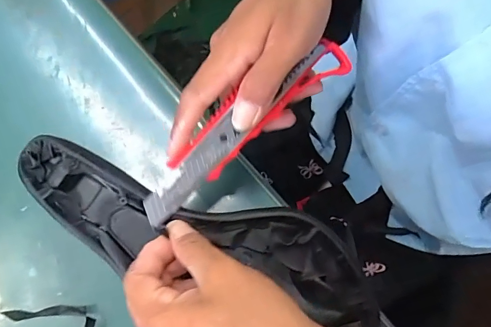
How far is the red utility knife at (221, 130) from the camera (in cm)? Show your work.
Edge pixels: (143, 206), (337, 44)
Physical size across the line of sight ≈ 16.6 cm
Apparent size = √((337 − 143)² + (206 − 44)²) = 253 px
Focal length ≈ 400 px
Distance = focal length × physical size ÷ apparent size = 400 × 16.6 ÷ 253 = 26.2 cm
